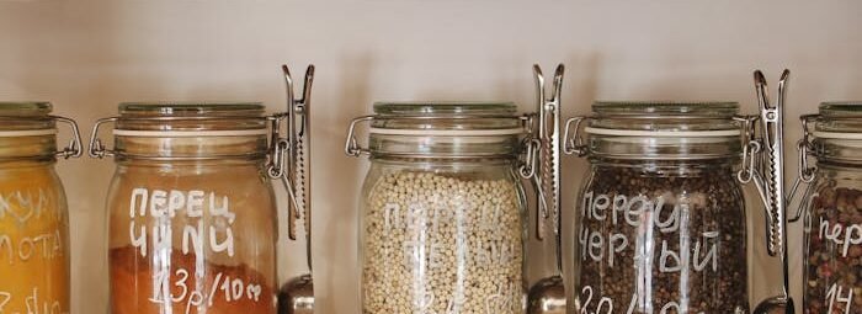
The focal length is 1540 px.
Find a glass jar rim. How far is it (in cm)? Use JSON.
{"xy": [445, 129], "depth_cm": 93.4}
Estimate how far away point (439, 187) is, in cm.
92.9
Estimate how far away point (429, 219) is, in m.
0.924
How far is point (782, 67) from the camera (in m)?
1.036
